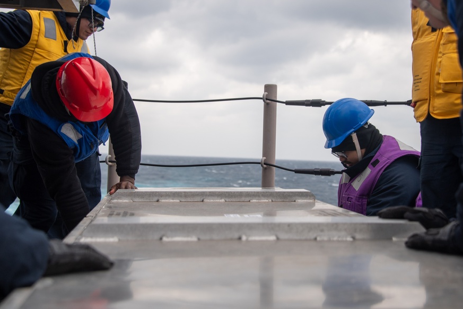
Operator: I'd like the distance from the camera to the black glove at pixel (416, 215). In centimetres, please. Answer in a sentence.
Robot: The black glove at pixel (416, 215) has a depth from the camera of 233.3 centimetres.
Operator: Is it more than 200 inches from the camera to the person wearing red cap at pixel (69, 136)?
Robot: No
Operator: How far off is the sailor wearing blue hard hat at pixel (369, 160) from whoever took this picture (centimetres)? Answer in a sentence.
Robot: The range from the camera to the sailor wearing blue hard hat at pixel (369, 160) is 349.0 centimetres.
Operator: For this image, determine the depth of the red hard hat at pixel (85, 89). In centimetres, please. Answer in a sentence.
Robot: In this image, the depth of the red hard hat at pixel (85, 89) is roughly 314.1 centimetres.
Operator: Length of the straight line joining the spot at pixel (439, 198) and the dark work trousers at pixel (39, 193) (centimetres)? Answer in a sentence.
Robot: The dark work trousers at pixel (39, 193) lies at a distance from the spot at pixel (439, 198) of about 188.0 centimetres.
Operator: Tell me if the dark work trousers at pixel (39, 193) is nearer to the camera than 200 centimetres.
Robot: No
